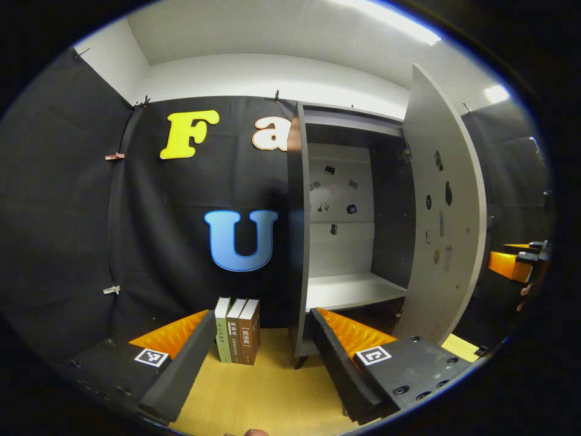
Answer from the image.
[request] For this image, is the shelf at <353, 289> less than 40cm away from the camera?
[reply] No.
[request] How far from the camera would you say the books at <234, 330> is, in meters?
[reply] 0.491m.
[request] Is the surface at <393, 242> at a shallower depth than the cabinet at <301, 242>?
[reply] No.
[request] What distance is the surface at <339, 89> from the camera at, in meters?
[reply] 1.018m.
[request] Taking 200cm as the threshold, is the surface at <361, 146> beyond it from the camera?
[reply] No.
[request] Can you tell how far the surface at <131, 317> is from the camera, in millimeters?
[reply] 574mm.
